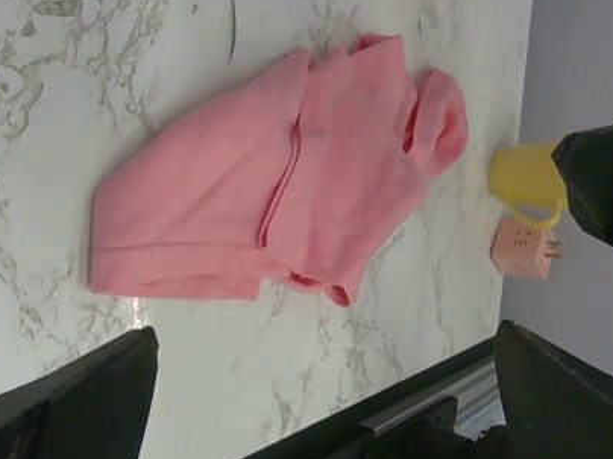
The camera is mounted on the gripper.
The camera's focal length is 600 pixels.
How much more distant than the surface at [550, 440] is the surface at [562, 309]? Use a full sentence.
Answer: The surface at [562, 309] sits deeper in the scene than the surface at [550, 440], by 28.4 in.
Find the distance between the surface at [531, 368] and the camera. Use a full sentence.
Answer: Looking through the camera, the surface at [531, 368] is about 4.7 in away.
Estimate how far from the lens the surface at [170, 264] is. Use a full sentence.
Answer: The surface at [170, 264] is at a depth of 14.3 in.
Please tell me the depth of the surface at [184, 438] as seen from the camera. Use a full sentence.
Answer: The distance from the camera to the surface at [184, 438] is 15.8 in.
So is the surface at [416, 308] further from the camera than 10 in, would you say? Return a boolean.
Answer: True
